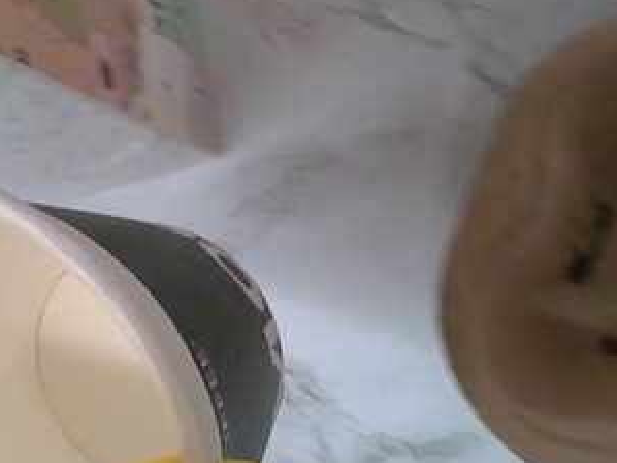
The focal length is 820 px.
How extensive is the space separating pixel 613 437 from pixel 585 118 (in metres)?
0.071

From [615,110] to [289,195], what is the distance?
119mm

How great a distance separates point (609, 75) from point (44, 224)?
0.483 ft

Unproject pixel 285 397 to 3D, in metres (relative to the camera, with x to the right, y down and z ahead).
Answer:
(-0.009, 0.057, 0.286)

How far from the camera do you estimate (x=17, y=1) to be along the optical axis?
0.172 metres

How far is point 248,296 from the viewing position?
0.489ft

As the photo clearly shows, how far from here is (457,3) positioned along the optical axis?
0.281 meters

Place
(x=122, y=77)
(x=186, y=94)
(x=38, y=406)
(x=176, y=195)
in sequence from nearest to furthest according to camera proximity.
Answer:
1. (x=38, y=406)
2. (x=122, y=77)
3. (x=186, y=94)
4. (x=176, y=195)

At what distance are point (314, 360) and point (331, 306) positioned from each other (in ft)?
0.063

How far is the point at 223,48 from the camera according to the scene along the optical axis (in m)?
0.303

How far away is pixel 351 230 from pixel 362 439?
7.0 centimetres

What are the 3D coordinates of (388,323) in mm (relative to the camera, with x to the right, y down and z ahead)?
(26, 30, 280)

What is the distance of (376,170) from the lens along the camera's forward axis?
11.18 inches

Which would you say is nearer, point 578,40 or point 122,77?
point 578,40

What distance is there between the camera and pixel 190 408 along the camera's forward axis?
8.8cm

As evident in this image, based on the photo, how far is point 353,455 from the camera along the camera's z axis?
11.00 inches

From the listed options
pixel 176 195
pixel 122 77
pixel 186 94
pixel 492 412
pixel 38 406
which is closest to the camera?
pixel 38 406

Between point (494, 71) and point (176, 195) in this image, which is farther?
point (176, 195)

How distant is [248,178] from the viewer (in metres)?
0.296

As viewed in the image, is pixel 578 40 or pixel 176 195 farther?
pixel 176 195

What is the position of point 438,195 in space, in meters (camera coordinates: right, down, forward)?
(0.042, -0.012, 0.278)

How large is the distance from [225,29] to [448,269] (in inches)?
5.96

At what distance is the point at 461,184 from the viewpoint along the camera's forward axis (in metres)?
0.276
